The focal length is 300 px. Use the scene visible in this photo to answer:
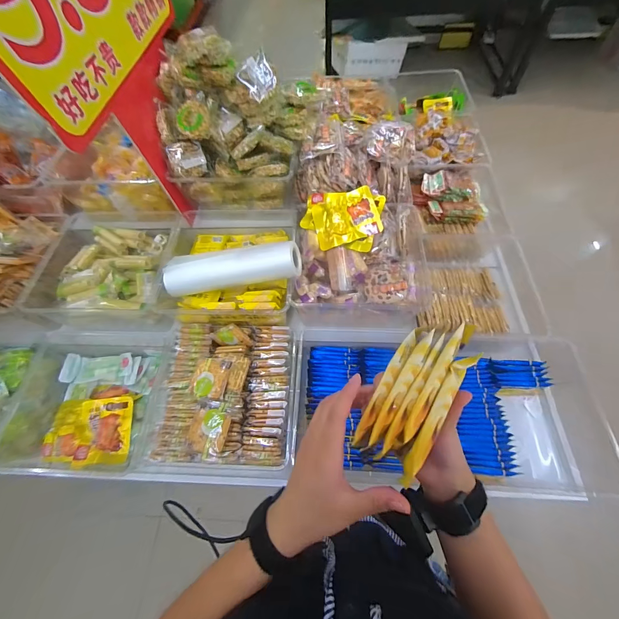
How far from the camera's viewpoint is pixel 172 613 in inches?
10.88

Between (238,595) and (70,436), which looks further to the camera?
(70,436)

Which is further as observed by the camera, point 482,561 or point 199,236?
point 199,236

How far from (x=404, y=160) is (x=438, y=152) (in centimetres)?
29.7

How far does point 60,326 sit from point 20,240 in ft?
0.70

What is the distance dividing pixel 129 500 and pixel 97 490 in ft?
0.46

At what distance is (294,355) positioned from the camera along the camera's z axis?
666mm

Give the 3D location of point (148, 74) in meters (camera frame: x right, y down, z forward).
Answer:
(-0.338, -0.495, 0.634)

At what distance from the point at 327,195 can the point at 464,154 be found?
575 millimetres

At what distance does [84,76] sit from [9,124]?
0.75m

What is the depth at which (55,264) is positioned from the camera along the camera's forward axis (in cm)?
73.2

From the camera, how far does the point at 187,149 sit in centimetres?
67.8

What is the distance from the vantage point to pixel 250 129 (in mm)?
685

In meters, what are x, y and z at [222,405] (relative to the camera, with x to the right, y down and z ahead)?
(-0.170, 0.186, 0.587)

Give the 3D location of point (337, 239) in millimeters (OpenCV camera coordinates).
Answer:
(62, -156, 671)

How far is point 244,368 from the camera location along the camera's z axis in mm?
619

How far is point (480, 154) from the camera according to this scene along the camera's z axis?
95.2cm

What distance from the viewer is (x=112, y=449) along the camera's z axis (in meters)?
0.66

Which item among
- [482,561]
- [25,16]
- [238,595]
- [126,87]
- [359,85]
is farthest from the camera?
[359,85]

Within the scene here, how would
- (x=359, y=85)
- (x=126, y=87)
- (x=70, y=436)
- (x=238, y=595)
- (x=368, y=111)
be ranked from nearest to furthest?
(x=238, y=595) < (x=126, y=87) < (x=70, y=436) < (x=368, y=111) < (x=359, y=85)

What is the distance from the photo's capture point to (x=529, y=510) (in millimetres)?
1440

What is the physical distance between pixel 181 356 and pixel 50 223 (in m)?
0.53

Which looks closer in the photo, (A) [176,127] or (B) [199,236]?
(A) [176,127]
